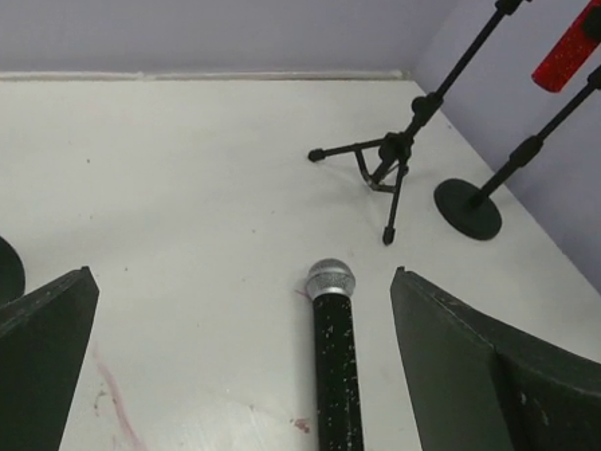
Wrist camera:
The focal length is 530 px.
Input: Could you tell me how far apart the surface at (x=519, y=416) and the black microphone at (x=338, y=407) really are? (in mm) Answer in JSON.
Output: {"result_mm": 403}
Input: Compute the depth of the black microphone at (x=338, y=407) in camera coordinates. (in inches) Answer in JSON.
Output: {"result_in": 18.1}
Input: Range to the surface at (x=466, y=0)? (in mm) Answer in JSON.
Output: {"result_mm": 934}
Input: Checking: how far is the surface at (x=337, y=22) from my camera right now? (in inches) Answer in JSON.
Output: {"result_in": 32.2}
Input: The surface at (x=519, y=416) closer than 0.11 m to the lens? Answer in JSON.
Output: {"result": true}
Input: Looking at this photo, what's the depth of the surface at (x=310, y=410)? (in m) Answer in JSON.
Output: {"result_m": 0.485}
